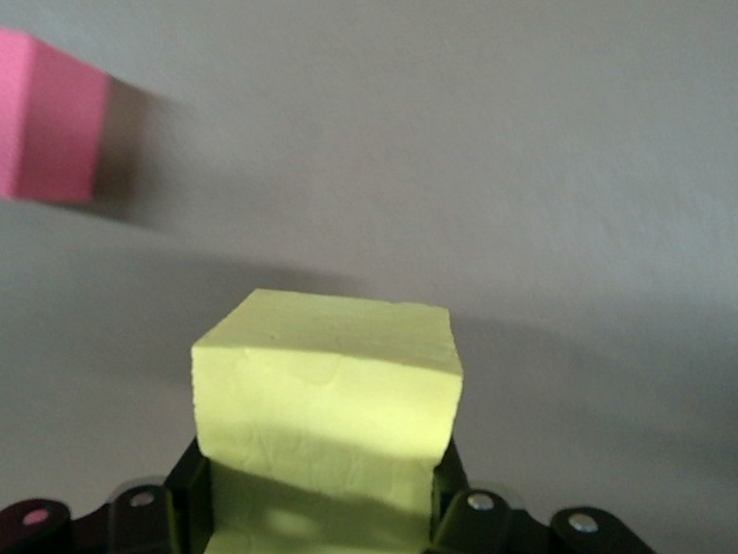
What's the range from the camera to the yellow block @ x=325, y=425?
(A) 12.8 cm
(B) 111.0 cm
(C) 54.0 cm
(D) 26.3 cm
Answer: A
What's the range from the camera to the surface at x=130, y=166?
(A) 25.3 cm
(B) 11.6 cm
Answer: A
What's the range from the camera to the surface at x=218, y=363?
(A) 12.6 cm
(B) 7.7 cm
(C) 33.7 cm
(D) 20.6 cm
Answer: A
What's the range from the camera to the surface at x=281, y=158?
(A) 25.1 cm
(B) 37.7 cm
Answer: A
